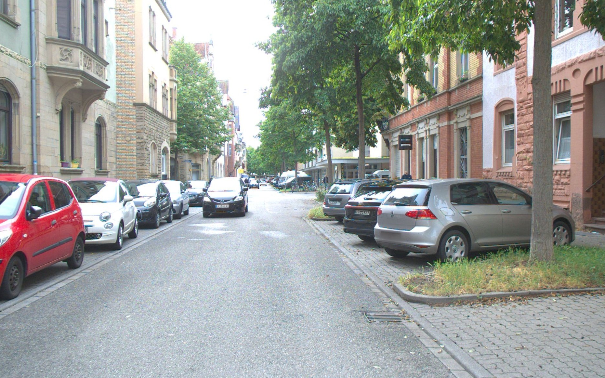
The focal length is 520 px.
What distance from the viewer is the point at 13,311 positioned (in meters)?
6.03

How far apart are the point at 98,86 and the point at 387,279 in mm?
13622

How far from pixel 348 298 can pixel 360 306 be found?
480mm

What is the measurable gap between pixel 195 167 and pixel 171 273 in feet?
172

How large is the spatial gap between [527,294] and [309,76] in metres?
15.7

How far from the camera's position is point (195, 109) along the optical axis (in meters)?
48.6

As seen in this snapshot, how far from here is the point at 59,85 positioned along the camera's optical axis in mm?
16083

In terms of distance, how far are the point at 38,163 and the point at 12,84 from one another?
2311 mm

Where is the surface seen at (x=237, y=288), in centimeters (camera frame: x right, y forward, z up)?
(-92, 751, -136)

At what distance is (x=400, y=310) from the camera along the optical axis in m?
6.37

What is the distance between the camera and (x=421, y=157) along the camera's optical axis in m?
28.1

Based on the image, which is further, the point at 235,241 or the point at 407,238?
the point at 235,241

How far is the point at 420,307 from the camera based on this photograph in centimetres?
651

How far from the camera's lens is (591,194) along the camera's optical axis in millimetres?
13496

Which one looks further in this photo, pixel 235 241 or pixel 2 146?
pixel 2 146

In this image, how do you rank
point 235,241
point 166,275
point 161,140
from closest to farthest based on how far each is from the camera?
point 166,275 < point 235,241 < point 161,140

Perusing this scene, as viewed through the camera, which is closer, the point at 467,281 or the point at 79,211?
the point at 467,281

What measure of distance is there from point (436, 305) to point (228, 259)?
189 inches

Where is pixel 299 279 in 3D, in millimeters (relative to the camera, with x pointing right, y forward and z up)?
(-42, 8185, -1341)

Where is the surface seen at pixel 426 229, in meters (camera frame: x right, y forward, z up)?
(2.07, 8.77, -0.64)

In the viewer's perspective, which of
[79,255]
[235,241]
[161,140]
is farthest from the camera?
[161,140]

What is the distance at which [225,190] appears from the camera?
22276 mm

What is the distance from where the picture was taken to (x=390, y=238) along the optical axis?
9312mm
